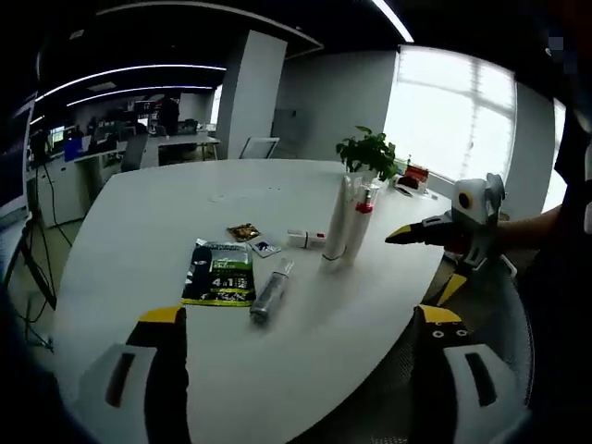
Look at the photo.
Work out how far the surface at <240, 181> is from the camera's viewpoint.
~0.758 m
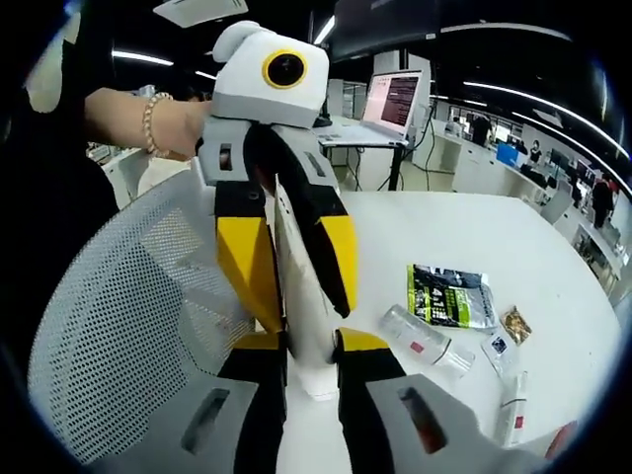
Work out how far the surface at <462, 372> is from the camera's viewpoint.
~0.145 m
